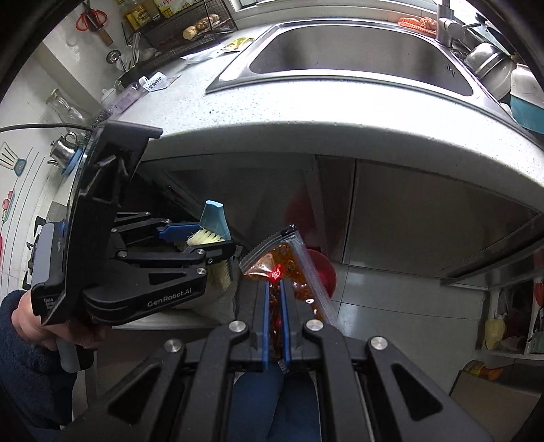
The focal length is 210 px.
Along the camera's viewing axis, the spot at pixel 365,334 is 758 mm out.
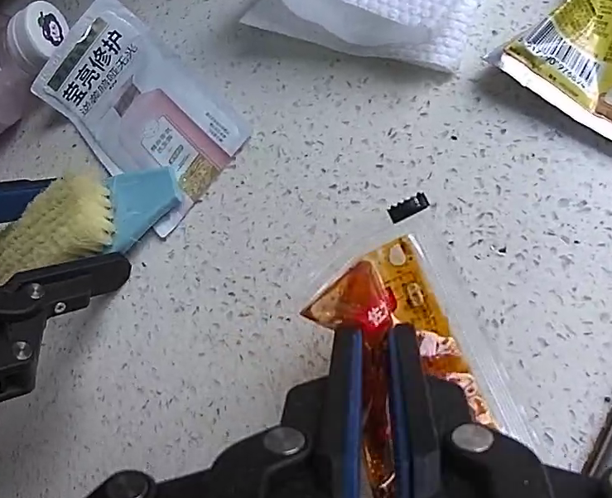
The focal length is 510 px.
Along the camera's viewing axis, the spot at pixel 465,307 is 156 mm out.
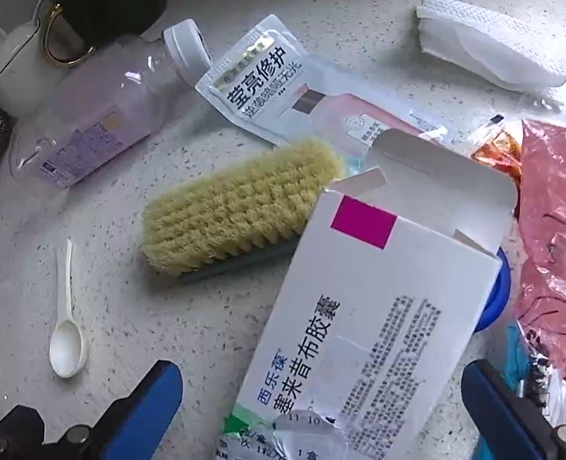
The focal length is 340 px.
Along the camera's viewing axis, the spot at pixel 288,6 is 209 mm out.
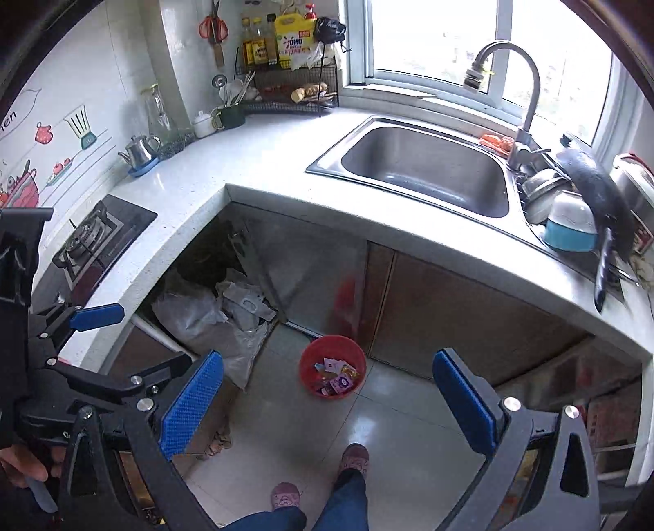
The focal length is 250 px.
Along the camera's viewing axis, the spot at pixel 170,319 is 654 mm out.
